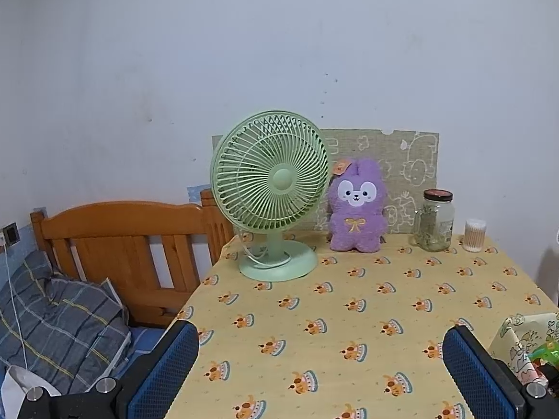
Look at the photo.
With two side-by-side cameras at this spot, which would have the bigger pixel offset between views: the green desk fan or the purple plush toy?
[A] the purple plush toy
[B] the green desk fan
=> B
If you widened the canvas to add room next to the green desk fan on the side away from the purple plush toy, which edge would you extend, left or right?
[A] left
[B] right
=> A
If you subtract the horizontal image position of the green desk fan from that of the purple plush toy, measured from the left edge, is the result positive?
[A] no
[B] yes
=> B
